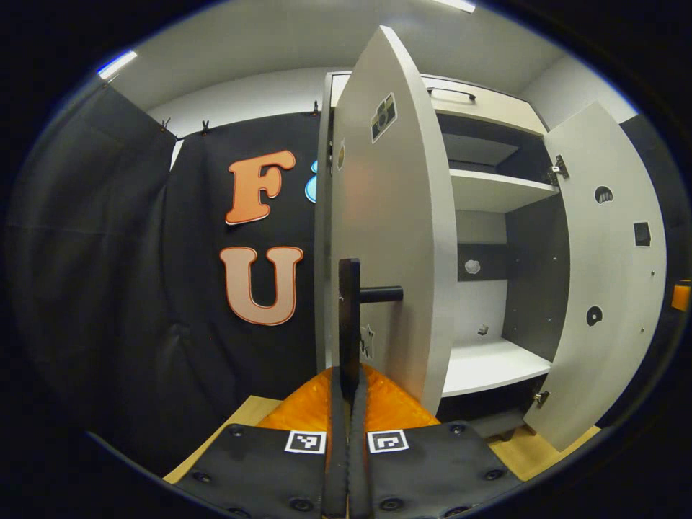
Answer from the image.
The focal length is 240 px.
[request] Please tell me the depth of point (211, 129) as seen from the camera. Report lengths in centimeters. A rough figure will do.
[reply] ~72 cm
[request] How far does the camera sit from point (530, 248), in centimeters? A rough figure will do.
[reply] ~45 cm
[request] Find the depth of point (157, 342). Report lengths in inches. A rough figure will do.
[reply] ~26 in
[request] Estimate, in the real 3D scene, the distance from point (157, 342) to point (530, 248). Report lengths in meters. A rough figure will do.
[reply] ~1.33 m
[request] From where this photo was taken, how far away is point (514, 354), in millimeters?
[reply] ~430 mm
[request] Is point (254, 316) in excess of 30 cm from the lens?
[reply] Yes
